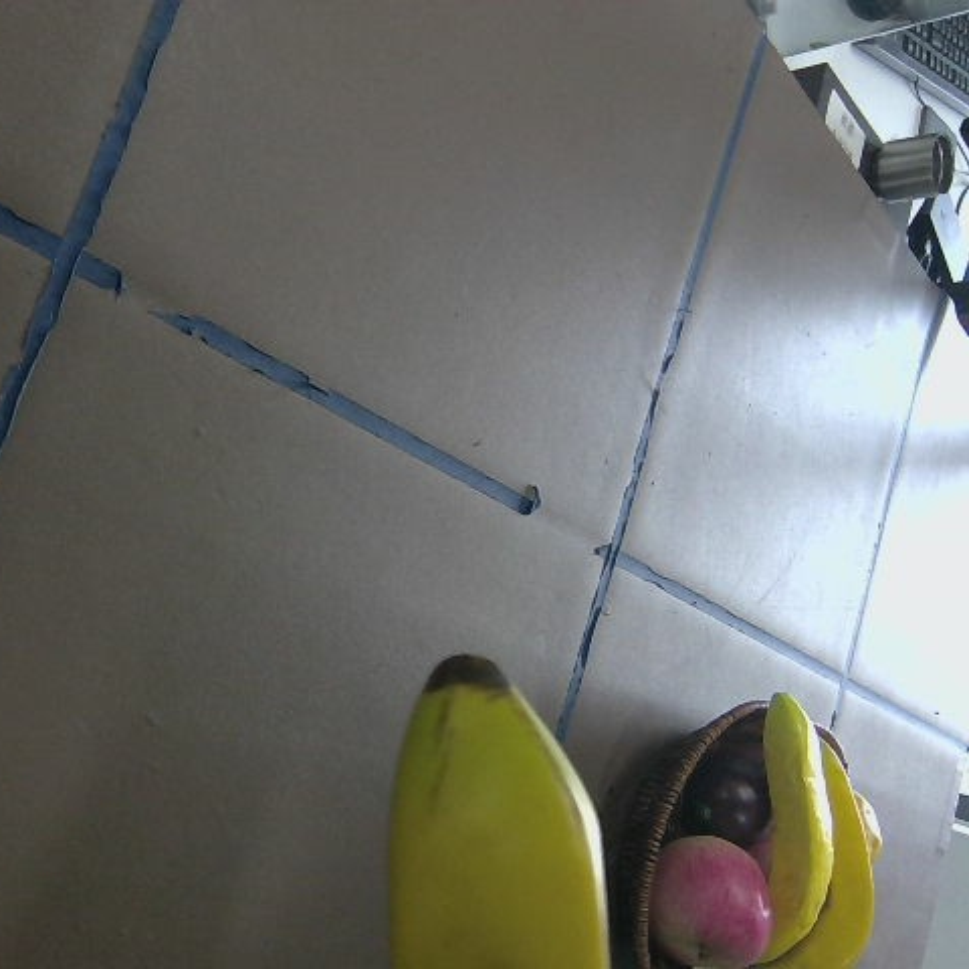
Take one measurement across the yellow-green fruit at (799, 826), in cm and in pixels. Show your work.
Real size ≈ 3.5 cm
Endpoints: (776, 826), (830, 826)
Apparent size = 830 - 776 = 54 px
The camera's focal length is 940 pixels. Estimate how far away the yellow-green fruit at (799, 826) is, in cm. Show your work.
Depth = focal length * real size / apparent size = 940 * 3.5 / 54 = 60.9 cm
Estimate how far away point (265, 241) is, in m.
0.417
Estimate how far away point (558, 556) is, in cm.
57.1
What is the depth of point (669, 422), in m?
0.636
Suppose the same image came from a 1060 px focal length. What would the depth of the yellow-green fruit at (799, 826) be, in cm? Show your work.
Depth = focal length * real size / apparent size = 1060 * 3.5 / 54 = 68.7 cm
